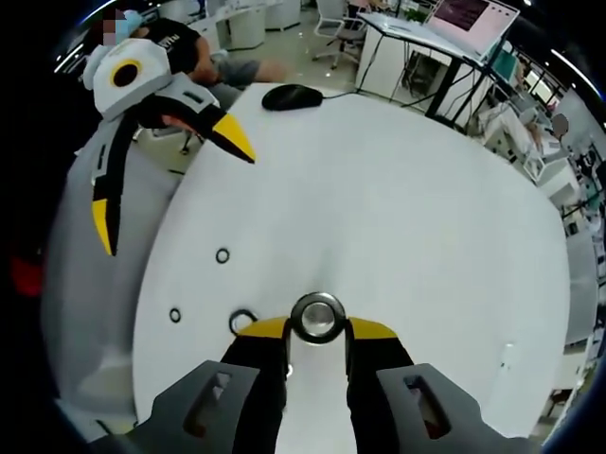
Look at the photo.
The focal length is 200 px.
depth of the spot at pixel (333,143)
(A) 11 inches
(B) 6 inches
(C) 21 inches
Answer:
(A) 11 inches
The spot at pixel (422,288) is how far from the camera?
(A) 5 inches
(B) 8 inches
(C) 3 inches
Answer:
(B) 8 inches
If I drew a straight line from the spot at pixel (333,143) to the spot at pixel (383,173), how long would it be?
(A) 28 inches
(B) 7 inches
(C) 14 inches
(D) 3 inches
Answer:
(D) 3 inches
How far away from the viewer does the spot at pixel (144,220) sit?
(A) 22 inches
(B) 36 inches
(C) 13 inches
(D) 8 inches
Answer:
(D) 8 inches
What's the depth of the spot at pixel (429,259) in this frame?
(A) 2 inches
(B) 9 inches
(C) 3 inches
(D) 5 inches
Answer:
(B) 9 inches
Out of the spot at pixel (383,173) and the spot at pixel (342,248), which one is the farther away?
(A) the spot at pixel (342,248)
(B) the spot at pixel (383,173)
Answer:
(B) the spot at pixel (383,173)
